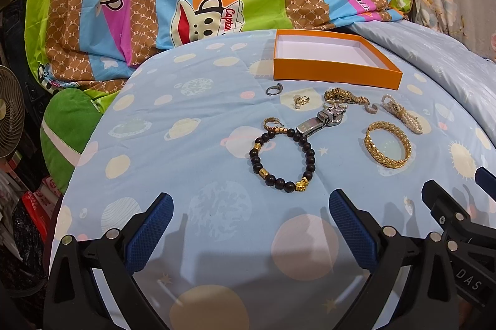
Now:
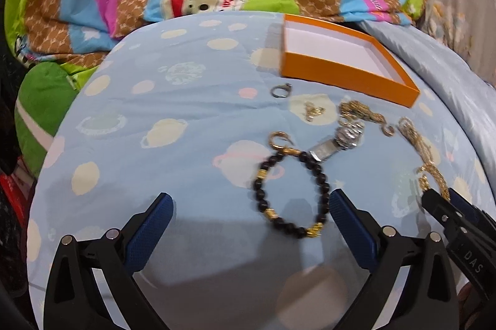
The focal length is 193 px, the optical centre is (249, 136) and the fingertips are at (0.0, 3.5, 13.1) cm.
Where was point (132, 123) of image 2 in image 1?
[156, 125]
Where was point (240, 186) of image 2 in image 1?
[240, 157]
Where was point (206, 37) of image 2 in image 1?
[212, 58]
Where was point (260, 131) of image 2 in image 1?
[257, 119]
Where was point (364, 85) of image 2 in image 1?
[349, 76]
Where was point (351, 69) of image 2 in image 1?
[335, 63]
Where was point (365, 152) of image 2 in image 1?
[348, 128]
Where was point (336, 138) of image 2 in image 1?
[318, 116]
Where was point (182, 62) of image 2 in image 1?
[194, 79]
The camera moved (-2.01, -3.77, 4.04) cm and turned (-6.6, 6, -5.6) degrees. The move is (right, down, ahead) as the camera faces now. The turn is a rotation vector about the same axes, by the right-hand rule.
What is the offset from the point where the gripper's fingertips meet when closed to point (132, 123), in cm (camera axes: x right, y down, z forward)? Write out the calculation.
Same point in image 1: (156, 125)
Lens distortion: large, but it mostly cancels out here
Without the rotation = (156, 125) rotated by (6.6, -6, 5.6) degrees = (131, 90)
Parallax in y = 90 - 123 = -33 px
Pixels from centre = 90 - 136 = -46 px
Depth = (focal length × move down - pixels from centre × move ahead) / parallax = (193 × (-3.77) - (-46) × 4.04) / (-33) = (-727.61 - (-185.84)) / (-33) = -541.77 / (-33) = 16.4 cm
Right of the camera ≈ -11.4 cm
Down from the camera ≈ -1.3 cm
Offset = (right, down, depth) - fingertips = (-11.4, -1.3, 16.4) - (0.0, 3.5, 13.1) = (-11.4, -4.8, 3.3) cm
Between the fingers? no
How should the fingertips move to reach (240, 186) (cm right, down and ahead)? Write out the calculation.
Same point in image 1: (240, 157)
Lens distortion: small
Without the rotation = (240, 157) rotated by (6.6, -6, 5.6) degrees = (219, 133)
Parallax in y = 133 - 186 = -53 px
Pixels from centre = 133 - 136 = -3 px
Depth = (focal length × move down - pixels from centre × move ahead) / parallax = (193 × (-3.77) - (-3) × 4.04) / (-53) = (-727.61 - (-12.12)) / (-53) = -715.49 / (-53) = 13.5 cm
Right of the camera = (x - centre x) × depth / focal length = (240 - 249) × 13.5 / 193 = -0.6 cm
Down from the camera = (y - centre y) × depth / focal length = (186 - 136) × 13.5 / 193 = 3.5 cm
Offset = (right, down, depth) - fingertips = (-0.6, 3.5, 13.5) - (0.0, 3.5, 13.1) = (-0.6, 0.0, 0.4) cm
Between the fingers? yes
